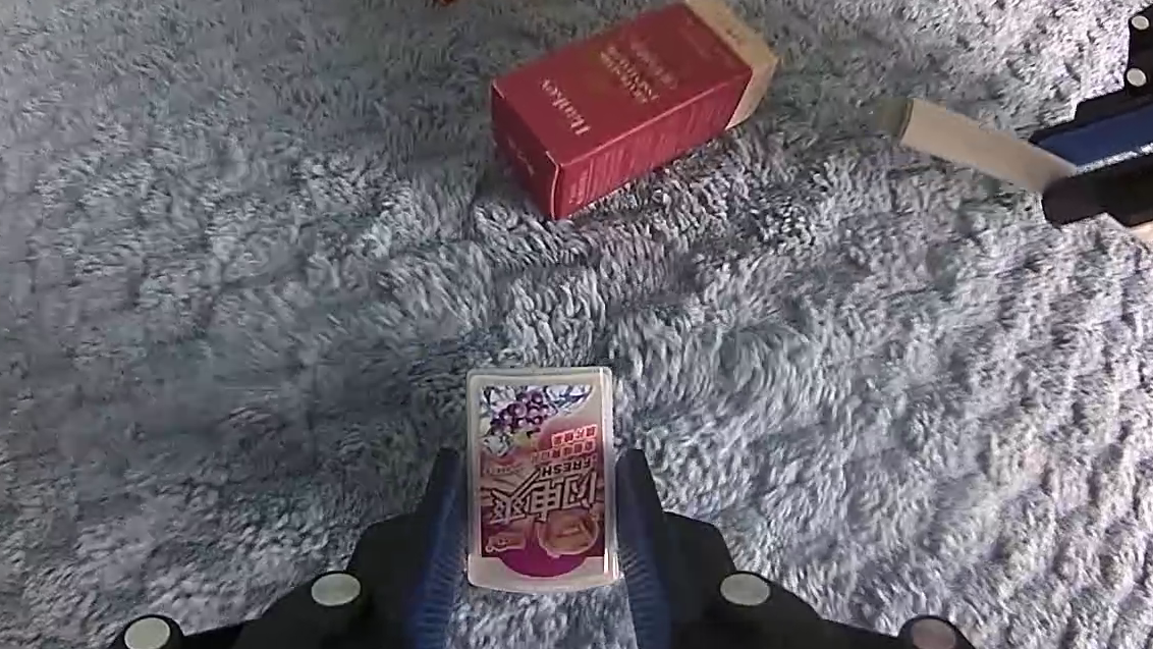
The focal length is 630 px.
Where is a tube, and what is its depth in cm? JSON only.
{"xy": [957, 139], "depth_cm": 13.0}
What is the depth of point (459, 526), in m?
0.106
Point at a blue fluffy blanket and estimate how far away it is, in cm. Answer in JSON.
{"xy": [130, 301], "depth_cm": 14.3}
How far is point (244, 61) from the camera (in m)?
0.169
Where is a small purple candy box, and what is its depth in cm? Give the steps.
Location: (541, 450)
Edge pixels: (537, 368), (542, 594)
Apparent size = sqrt((542 - 537)^2 + (594 - 368)^2) = 226 px
True size: about 4.3 cm
Distance = focal length * true size / apparent size = 630 * 4.3 / 226 = 12.0 cm
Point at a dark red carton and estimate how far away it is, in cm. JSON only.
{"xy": [629, 108], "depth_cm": 13.6}
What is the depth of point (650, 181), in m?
0.159
